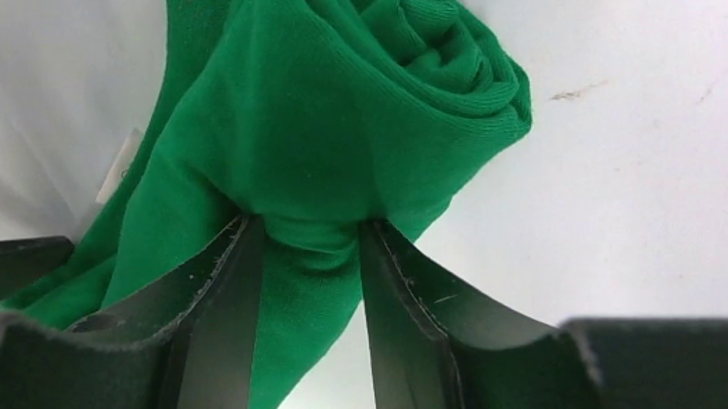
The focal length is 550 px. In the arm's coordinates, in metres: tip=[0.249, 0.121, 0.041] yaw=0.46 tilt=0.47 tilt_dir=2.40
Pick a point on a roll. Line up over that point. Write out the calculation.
Roll: at (419, 57)
Spot straight below the gripper: (309, 220)
Gap right in the image ≈ 0.027 m
Gap up in the image ≈ 0.046 m
Image right, in the arm's axes = (cos(yaw), sin(yaw)) = (cos(0.46), sin(0.46)) = (0.896, 0.444)
Image up, in the arm's axes = (-sin(yaw), cos(yaw)) = (-0.444, 0.896)
Move = gap right · image right + gap up · image up = 0.027 · (0.896, 0.444) + 0.046 · (-0.444, 0.896) = (0.004, 0.053) m
New position = tip + move = (0.249, 0.121) + (0.004, 0.053) = (0.253, 0.174) m
Length of the move = √(0.004² + 0.053²) = 0.053 m
Lined up before moving (within 0.02 m)? 0.053 ≥ 0.02, so no
